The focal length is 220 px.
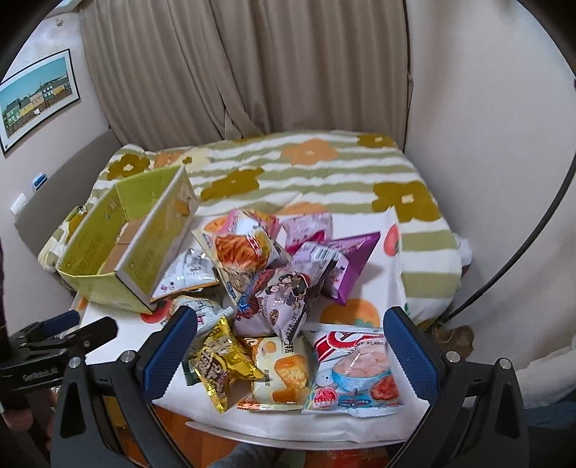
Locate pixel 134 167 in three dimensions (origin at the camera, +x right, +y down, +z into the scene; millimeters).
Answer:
(-924, -471, 1023)

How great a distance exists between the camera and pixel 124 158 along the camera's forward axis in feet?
3.375

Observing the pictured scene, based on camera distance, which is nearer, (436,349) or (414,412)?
(436,349)

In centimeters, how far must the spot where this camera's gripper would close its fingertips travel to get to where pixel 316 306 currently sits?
17.8

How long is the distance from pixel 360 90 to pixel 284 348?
1358mm

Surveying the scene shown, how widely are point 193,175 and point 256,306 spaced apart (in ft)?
3.139

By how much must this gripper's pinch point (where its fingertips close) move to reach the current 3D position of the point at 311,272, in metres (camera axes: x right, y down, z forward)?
(0.024, -0.008, 0.105)

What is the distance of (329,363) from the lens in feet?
0.644

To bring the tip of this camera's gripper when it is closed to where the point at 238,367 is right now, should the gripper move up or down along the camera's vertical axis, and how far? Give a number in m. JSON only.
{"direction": "down", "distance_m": 0.082}

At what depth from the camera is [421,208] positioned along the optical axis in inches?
24.06

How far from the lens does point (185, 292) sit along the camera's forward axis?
10.96 inches

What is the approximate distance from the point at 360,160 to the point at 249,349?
883mm

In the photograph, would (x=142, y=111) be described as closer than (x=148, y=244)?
No

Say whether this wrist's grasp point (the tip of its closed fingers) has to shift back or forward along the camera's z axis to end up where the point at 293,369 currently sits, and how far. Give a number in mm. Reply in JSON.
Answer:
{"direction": "forward", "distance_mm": 73}

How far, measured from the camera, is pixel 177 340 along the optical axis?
0.306 feet

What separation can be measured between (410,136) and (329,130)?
0.504m

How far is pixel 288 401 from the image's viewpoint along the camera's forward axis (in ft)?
0.613

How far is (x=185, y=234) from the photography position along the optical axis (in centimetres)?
43.5

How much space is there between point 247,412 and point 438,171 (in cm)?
110.0

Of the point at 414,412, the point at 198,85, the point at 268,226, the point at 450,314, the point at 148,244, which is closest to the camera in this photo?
the point at 414,412

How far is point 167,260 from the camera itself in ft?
1.157

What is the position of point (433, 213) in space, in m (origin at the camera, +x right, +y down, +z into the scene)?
(0.460, -0.102, 0.585)

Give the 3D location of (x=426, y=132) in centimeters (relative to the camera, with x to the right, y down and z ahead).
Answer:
(71.2, -58.2, 85.9)

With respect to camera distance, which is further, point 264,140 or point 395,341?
point 264,140

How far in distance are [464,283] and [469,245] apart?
5.52 inches

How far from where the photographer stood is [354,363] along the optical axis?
180 mm

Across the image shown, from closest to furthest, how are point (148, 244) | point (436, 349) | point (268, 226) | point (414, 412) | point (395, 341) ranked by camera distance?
point (436, 349) → point (395, 341) → point (414, 412) → point (148, 244) → point (268, 226)
